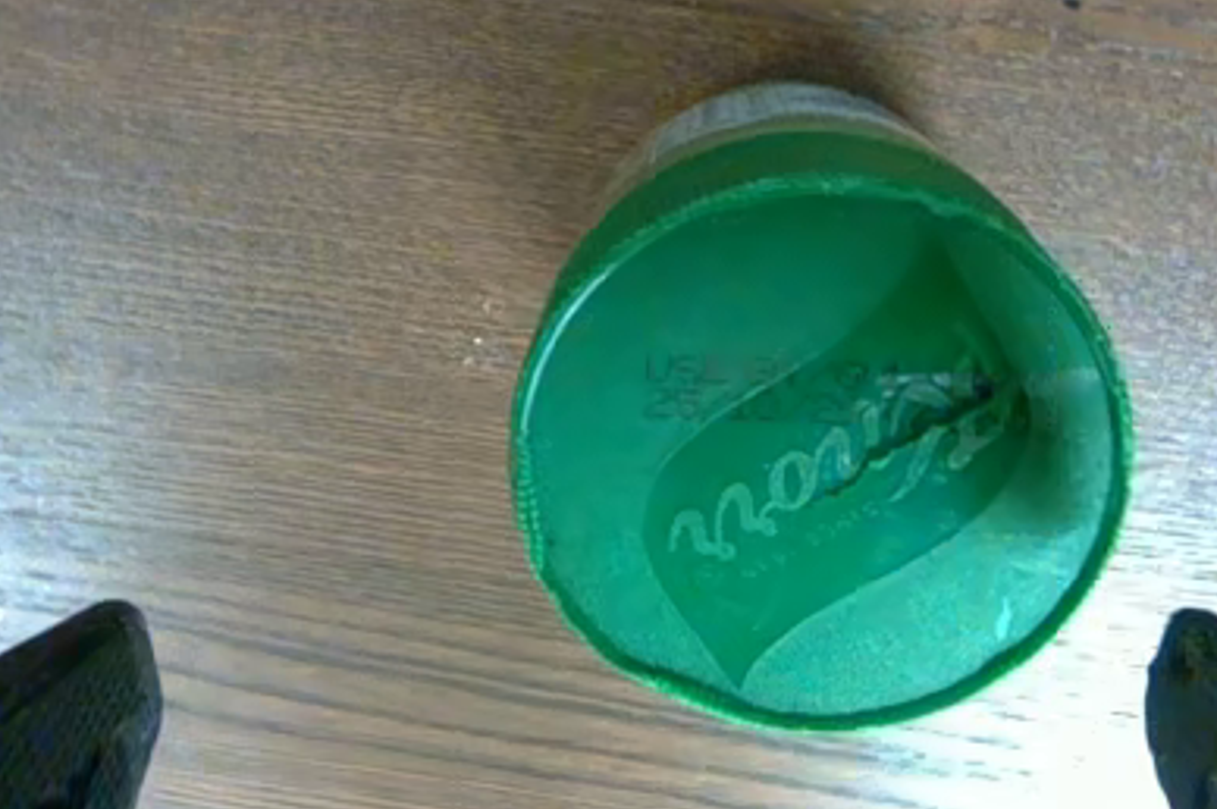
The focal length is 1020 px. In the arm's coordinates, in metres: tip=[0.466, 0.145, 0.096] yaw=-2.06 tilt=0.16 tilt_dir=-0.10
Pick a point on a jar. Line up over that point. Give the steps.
Jar: at (820, 456)
Where the gripper would land: (657, 552)
Gap right in the picture ≈ 0.018 m
Gap up in the picture ≈ 0.012 m
Picture right, in the arm's axes = (cos(yaw), sin(yaw)) = (cos(-2.06), sin(-2.06)) = (-0.470, -0.883)
Picture up, in the arm's axes = (-sin(yaw), cos(yaw)) = (0.883, -0.470)
Move = gap right × picture right + gap up × picture up = 0.018 × (-0.470, -0.883) + 0.012 × (0.883, -0.470) = (0.002, -0.022) m
Target = tip + move = (0.466, 0.145) + (0.002, -0.022) = (0.468, 0.123) m
Length of the move = √(0.002² + (-0.022)²) = 0.022 m
Lined up to begin with (within 0.02 m)? 0.022 ≥ 0.02, so no
